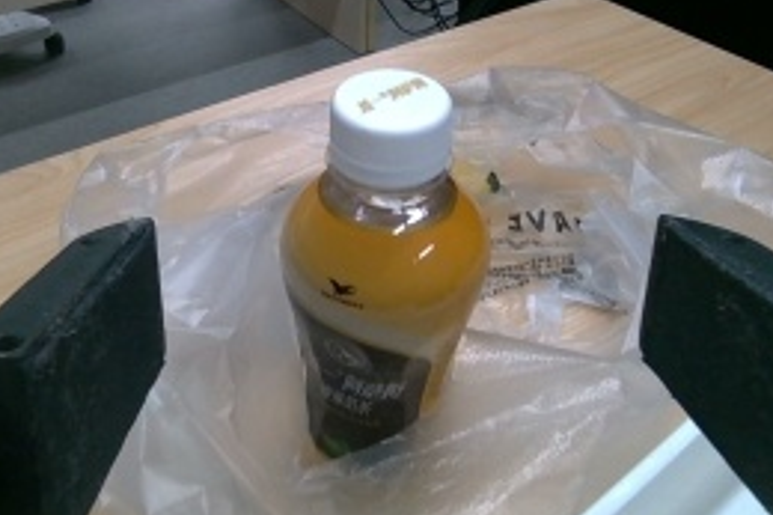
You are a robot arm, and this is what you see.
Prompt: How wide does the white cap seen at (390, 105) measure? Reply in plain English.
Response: Something like 28 millimetres.

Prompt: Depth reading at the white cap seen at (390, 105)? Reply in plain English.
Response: Close to 153 millimetres.

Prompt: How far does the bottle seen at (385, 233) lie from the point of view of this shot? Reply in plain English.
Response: It's about 161 millimetres away.

